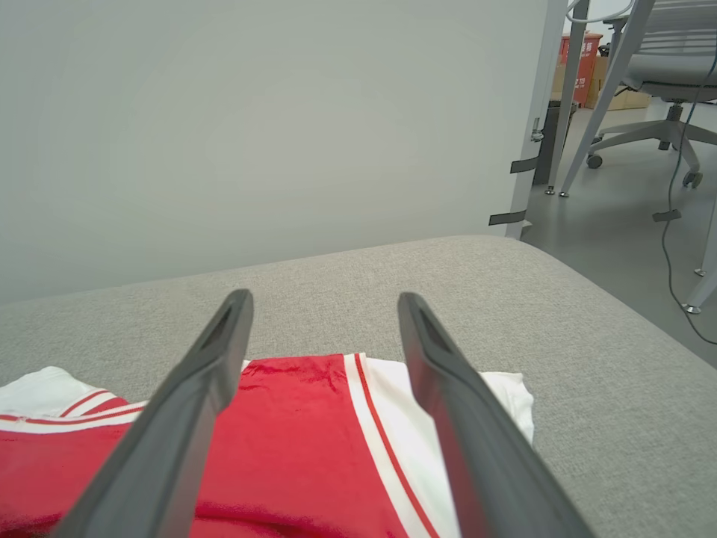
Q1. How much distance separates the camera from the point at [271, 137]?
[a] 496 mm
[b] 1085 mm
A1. [a] 496 mm

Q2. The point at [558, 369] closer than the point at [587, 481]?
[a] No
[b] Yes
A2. [a] No

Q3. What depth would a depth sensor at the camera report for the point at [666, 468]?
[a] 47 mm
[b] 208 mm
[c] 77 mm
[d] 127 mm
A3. [b] 208 mm

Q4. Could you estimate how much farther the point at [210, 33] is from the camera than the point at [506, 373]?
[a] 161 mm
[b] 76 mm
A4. [a] 161 mm

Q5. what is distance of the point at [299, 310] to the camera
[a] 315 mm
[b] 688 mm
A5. [a] 315 mm

